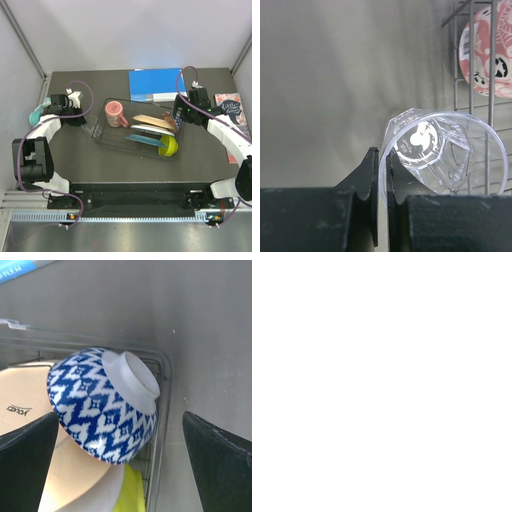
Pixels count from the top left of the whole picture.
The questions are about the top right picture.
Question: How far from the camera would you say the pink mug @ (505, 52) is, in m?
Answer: 0.149 m.

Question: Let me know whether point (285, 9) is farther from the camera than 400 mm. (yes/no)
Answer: no

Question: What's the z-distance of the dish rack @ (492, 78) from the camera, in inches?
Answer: The depth is 6.1 in.

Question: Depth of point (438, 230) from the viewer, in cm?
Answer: I'd say 3.0 cm.

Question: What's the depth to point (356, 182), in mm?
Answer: It's 84 mm away.

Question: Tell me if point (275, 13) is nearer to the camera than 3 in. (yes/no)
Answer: no

